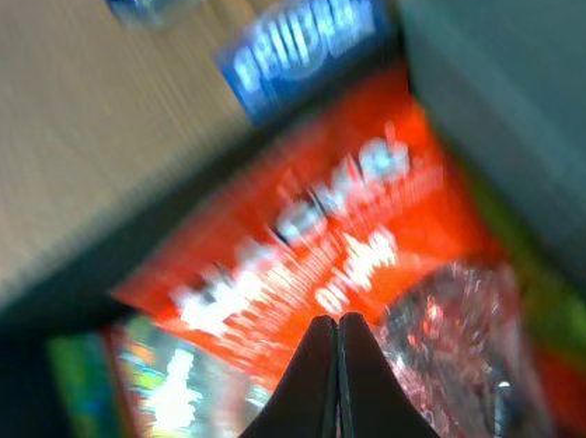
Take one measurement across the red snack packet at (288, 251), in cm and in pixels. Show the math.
True span ≈ 10.1 cm
Opposite edges: (159, 324), (448, 162)
Span in the image = √((448 − 159)² + (324 − 162)²) = 331 px
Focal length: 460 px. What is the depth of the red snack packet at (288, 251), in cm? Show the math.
Depth = focal length × true span ÷ span in the image = 460 × 10.1 ÷ 331 = 14.0 cm
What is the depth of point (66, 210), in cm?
23.4
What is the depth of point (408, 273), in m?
0.12
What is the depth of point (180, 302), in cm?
13.9
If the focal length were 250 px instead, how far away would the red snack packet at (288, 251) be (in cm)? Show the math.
Depth = focal length × true span ÷ span in the image = 250 × 10.1 ÷ 331 = 7.6 cm
